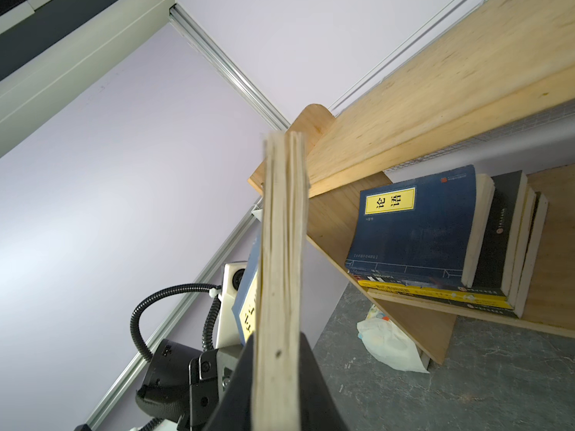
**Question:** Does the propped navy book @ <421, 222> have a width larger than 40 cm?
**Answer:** no

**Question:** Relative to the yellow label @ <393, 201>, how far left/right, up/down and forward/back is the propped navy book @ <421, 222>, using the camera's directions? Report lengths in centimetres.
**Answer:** 1.3 cm right; 2.5 cm down; 5.4 cm back

